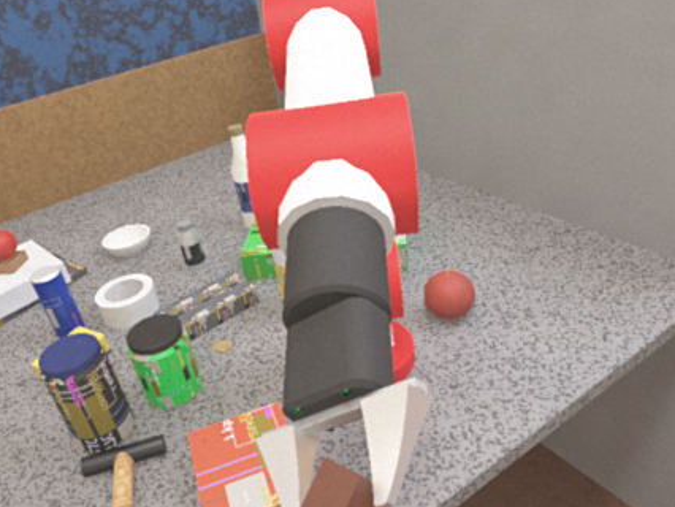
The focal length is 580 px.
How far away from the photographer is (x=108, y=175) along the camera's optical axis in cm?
167.0

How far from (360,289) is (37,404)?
773mm

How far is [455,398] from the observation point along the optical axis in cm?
80.7

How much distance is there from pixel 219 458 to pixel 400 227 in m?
0.433

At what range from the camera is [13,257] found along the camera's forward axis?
1160mm

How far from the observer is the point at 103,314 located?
1043 millimetres

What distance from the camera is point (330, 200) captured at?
1.264 ft

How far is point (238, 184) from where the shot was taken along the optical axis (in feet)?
4.144

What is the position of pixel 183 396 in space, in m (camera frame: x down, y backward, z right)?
(0.212, -0.847, -0.229)

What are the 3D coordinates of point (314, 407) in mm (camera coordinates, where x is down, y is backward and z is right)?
(86, -322, -13)

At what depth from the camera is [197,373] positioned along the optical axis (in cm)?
86.7

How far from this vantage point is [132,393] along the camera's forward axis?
2.929ft

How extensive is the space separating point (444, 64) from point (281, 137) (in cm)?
93.8

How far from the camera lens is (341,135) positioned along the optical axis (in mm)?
408

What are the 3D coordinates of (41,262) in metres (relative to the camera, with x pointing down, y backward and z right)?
(0.018, -1.175, -0.616)
